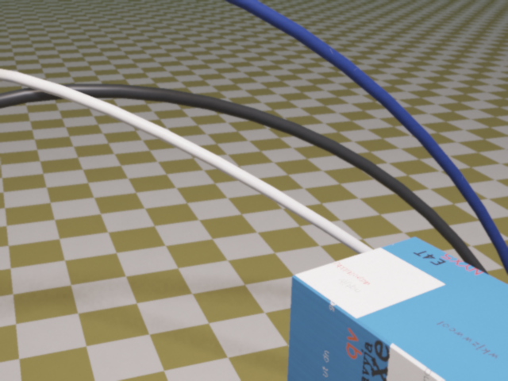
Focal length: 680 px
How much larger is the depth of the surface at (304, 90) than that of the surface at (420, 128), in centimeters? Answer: 95.7
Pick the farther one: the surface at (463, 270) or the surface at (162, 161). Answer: surface at (162, 161)
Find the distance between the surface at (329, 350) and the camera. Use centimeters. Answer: 24.1
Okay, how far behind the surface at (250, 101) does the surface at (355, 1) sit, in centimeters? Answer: 144.0
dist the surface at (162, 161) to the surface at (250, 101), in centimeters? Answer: 34.6
